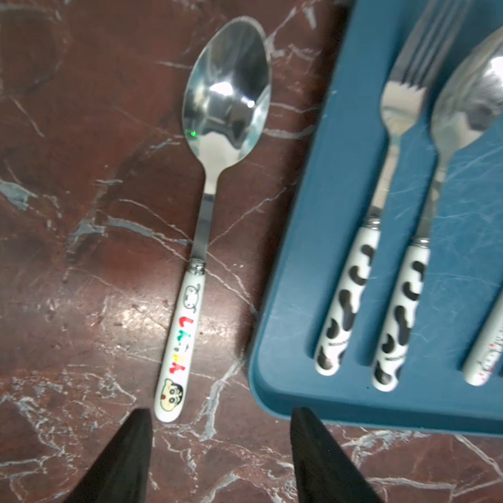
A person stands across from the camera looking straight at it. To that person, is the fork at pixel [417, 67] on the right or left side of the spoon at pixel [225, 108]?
left
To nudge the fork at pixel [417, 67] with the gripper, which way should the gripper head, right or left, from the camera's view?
right
